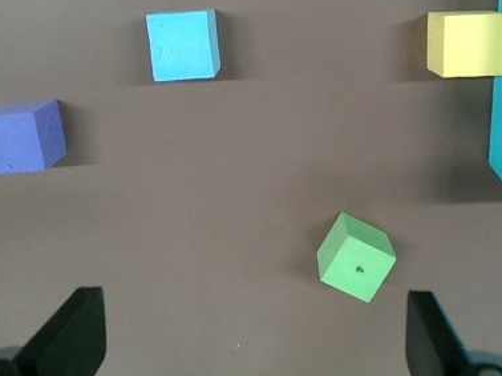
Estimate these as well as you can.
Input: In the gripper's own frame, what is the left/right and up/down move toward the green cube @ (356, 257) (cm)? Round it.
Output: Right: 8 cm, then down: 13 cm
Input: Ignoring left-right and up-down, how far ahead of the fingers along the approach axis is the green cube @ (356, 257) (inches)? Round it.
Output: 14 in
